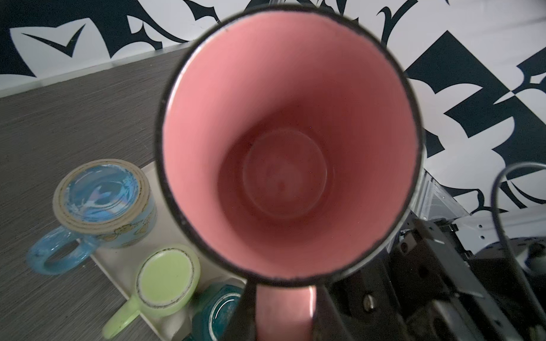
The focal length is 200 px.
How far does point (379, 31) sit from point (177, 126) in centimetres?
69.7

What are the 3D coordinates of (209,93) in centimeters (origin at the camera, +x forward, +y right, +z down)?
(7.0, -2.2, -2.5)

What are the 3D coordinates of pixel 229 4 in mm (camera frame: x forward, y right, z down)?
(573, -126, -455)

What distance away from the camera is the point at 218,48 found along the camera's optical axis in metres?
0.062

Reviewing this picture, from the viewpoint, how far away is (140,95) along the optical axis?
42.4 centimetres

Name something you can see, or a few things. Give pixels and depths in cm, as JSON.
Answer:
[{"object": "green mug", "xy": [164, 280], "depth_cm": 23.4}, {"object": "blue mug", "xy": [104, 202], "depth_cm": 23.1}]

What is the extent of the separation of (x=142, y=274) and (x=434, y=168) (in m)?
0.825

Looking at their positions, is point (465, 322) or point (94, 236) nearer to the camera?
point (465, 322)

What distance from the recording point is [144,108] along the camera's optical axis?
0.415 m

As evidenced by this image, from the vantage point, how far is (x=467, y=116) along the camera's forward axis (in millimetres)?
524

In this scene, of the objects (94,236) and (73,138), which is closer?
(94,236)

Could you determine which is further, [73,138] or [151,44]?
[151,44]

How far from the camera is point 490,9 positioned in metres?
0.399

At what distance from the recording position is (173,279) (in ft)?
0.780

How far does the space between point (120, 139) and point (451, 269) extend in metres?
0.471

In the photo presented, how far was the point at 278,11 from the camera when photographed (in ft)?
0.193

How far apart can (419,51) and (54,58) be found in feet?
2.708

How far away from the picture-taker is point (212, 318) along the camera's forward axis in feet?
0.702
